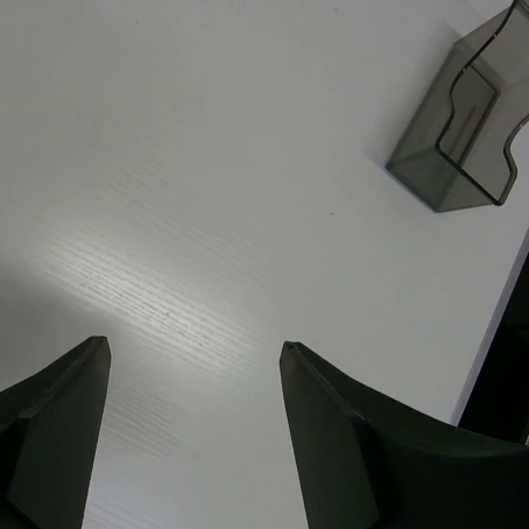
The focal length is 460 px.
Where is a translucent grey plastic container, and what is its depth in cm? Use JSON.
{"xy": [502, 70], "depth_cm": 43.4}
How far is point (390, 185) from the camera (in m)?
0.411
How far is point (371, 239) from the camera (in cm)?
40.4
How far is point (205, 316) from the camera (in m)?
0.359
